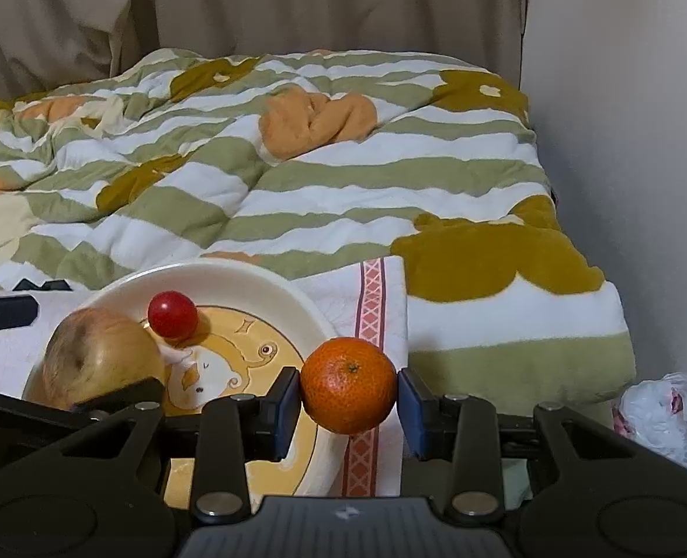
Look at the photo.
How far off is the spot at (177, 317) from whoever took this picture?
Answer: 25.5 centimetres.
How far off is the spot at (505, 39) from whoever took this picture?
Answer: 102.6 centimetres.
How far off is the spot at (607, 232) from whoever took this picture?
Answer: 71.5 centimetres.
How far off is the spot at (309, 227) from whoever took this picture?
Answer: 59.1 centimetres.
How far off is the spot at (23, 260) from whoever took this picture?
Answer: 61.2 centimetres.
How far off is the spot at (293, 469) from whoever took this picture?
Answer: 20.9 centimetres.
